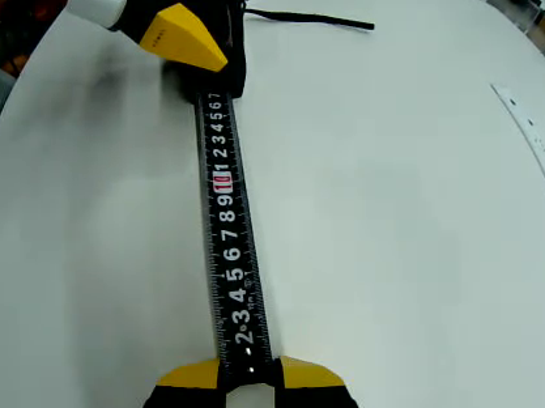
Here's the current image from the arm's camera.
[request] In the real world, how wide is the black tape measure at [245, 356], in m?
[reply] 0.022
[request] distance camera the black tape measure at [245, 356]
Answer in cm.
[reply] 10.9
